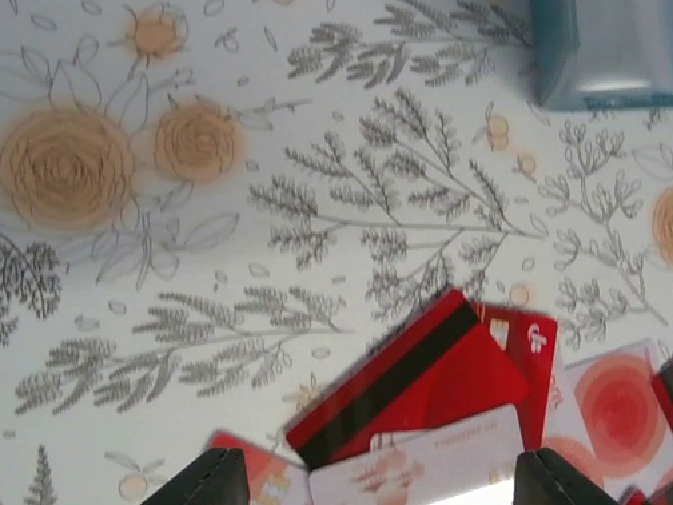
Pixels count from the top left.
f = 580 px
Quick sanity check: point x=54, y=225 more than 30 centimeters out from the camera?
no
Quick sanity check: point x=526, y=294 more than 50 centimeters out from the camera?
no
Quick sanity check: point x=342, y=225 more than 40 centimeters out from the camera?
no
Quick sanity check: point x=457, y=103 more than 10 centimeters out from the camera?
yes
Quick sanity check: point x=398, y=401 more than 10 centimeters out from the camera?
yes
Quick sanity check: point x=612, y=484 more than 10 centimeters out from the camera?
yes
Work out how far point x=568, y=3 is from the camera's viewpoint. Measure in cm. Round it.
23 centimeters
